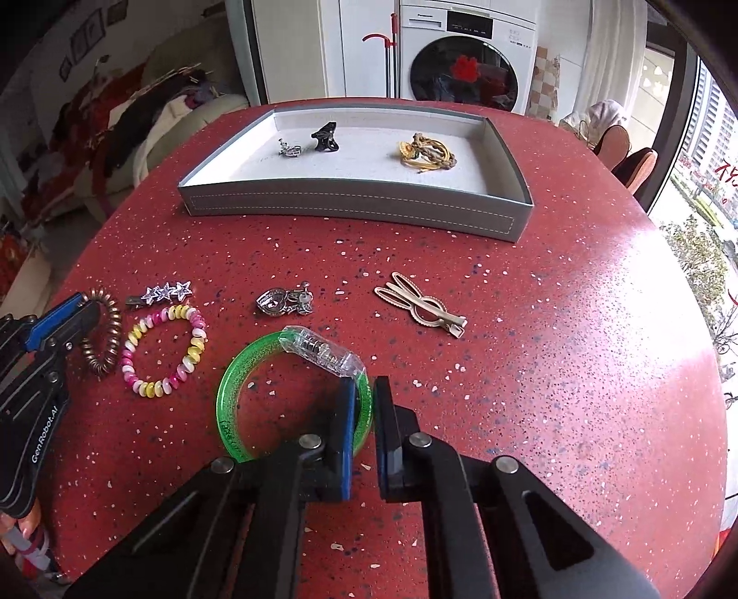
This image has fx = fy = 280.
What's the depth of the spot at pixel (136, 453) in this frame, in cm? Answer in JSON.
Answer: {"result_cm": 11.3}
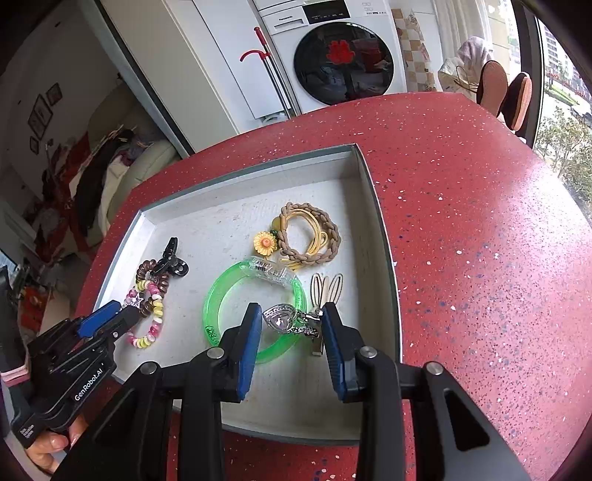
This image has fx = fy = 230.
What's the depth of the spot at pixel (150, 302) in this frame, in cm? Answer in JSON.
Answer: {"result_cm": 18.2}
